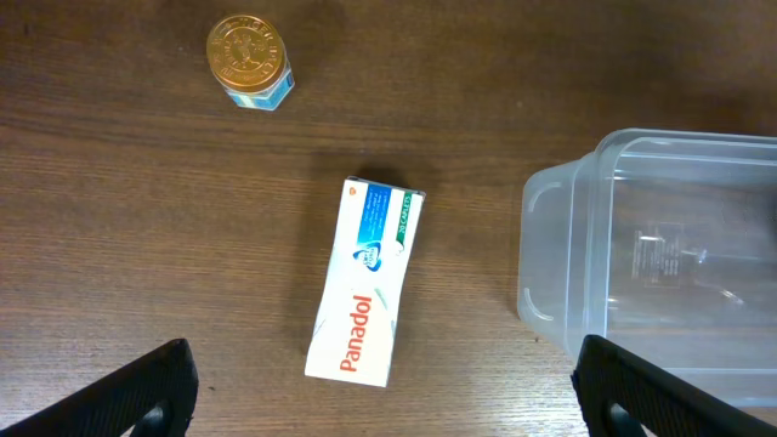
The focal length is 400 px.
1. Does aligning the hand with the box near [352, 344] involve moving right? Reply YES or NO.
NO
2. I'm aiming for the gold lid: left or right from here? Reply in plain English.
Hmm, left.
3. How far in front of the tool tip does the box near [352, 344] sit along the gripper's axis, ignoring sideways offset? A rough figure will do. Reply in plain English.
Roughly 4 in ahead of the tips.
4. how far do I still have to push forward to be even with the gold lid
A rough figure will do. Reply in plain English.
Looks like 6 in.
